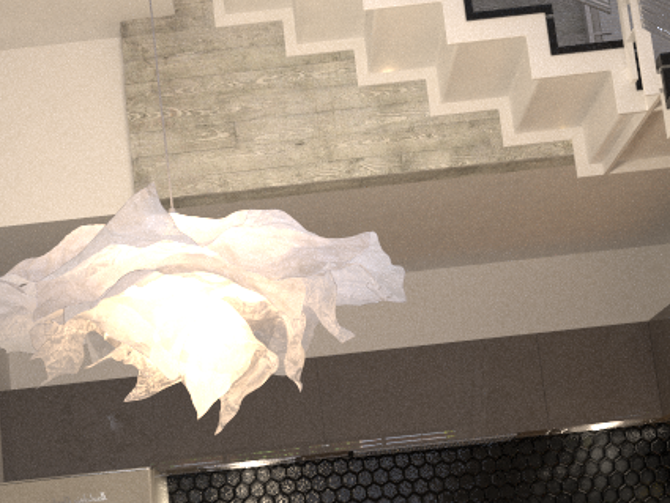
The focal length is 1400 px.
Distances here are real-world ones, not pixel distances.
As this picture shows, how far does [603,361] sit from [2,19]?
11.9 ft

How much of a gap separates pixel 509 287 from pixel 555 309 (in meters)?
0.29

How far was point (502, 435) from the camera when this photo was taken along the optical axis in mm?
7526

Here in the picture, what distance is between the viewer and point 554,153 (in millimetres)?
6062

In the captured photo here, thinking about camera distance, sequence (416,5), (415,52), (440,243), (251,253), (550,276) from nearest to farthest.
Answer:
(251,253) < (416,5) < (415,52) < (440,243) < (550,276)

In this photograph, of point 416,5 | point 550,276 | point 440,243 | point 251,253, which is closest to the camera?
point 251,253

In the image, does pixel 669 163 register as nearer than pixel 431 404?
Yes

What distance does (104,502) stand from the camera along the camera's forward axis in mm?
7023

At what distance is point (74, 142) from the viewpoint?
6241 millimetres

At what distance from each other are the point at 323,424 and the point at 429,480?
0.73m

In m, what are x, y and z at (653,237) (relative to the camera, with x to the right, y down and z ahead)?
(1.78, -0.07, 7.88)

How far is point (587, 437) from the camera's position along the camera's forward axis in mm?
7821

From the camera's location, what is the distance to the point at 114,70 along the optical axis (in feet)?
20.7

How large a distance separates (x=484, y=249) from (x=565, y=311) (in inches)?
26.5

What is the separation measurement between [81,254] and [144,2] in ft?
10.3

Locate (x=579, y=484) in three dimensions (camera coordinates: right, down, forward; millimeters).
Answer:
(1360, 1301, 7759)

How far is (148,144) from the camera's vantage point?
605 cm

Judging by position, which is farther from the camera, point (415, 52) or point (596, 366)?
point (596, 366)

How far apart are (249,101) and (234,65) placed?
180 millimetres

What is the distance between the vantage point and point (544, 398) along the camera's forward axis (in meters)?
7.53

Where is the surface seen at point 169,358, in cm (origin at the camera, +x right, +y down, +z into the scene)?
(-39, 25, 329)

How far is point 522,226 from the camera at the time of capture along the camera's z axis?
7.27 metres

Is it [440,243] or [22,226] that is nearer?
[22,226]
